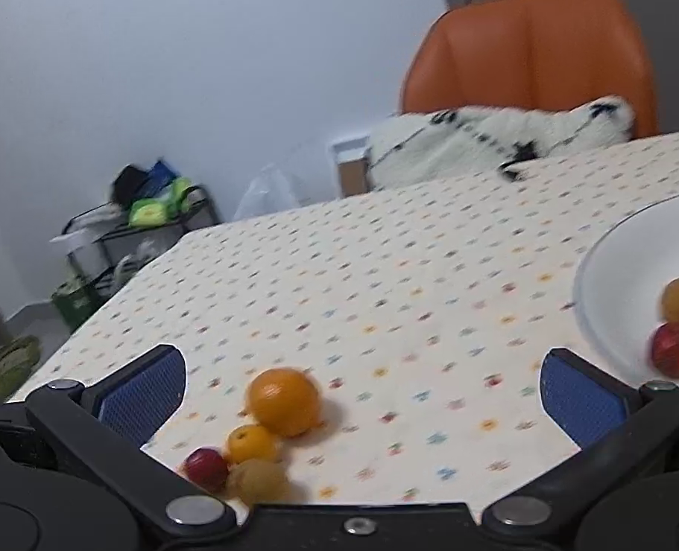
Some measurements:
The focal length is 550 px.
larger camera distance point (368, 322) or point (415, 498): point (368, 322)
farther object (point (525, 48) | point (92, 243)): point (92, 243)
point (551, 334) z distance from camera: 28.8 cm
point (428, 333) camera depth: 32.9 cm
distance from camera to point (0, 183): 227.5 cm
